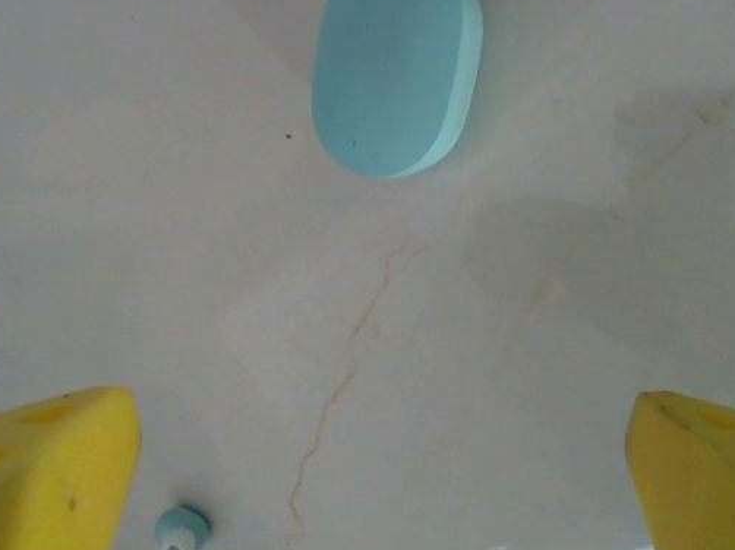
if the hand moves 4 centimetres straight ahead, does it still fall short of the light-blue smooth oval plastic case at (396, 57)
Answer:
Yep
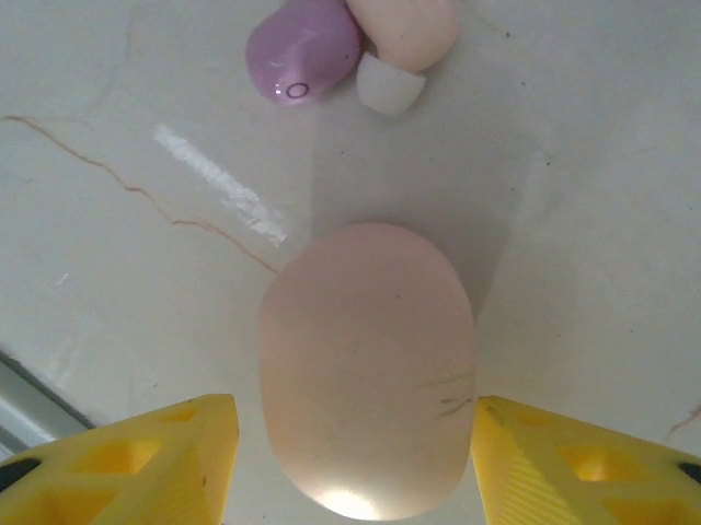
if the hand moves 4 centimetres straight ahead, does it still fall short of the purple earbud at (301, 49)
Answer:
Nope
